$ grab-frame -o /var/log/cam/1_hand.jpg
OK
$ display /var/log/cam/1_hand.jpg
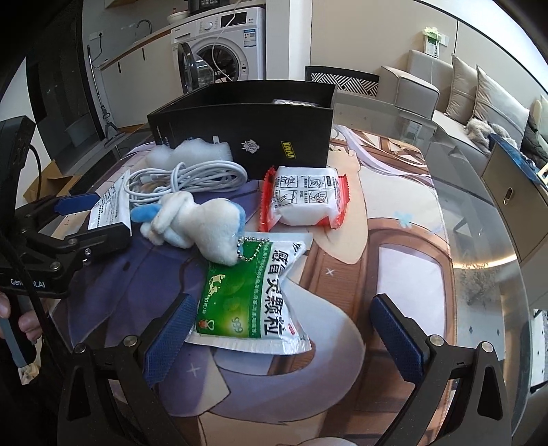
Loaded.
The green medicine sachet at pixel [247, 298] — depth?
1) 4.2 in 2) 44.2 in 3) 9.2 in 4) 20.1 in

1

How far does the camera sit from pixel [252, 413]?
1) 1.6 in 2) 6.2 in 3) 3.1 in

3

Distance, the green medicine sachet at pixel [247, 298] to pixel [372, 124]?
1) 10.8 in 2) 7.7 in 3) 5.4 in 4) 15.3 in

4

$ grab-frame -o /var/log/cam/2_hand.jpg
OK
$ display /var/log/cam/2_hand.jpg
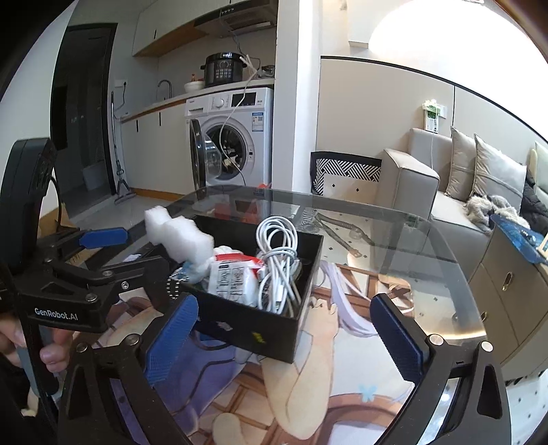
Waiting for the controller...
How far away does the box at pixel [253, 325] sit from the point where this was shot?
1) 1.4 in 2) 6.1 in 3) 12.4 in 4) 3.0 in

2

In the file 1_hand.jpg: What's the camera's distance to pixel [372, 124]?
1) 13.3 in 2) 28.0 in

1

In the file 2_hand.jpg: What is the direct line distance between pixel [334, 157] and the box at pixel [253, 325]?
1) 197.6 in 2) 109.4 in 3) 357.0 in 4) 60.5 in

4

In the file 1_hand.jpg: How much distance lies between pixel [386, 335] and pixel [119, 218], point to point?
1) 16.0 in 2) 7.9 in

2

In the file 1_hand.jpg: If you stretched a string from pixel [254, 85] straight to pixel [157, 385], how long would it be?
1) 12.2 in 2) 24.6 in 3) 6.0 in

1

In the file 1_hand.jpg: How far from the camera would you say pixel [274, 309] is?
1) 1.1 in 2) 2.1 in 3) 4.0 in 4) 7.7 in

3

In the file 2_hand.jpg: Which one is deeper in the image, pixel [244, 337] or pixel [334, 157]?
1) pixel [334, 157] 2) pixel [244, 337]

1

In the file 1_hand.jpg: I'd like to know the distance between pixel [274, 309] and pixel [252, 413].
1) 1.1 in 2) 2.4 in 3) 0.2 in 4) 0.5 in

2

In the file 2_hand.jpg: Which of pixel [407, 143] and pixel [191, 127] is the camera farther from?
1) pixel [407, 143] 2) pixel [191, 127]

1

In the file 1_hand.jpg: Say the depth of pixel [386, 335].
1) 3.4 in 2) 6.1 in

1

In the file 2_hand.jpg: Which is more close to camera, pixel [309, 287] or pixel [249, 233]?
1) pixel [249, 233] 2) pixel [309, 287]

2

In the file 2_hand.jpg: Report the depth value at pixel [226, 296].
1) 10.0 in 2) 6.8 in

2

